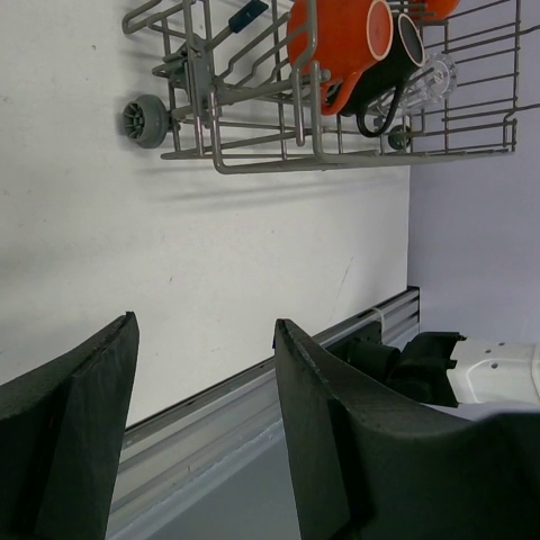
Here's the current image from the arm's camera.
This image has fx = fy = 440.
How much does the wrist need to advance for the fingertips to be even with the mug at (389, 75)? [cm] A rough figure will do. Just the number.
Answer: 31
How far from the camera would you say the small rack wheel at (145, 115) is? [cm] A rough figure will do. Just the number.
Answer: 29
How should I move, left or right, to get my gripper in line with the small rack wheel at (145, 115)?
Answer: left
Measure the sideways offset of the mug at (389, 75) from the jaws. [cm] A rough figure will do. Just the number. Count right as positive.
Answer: +15
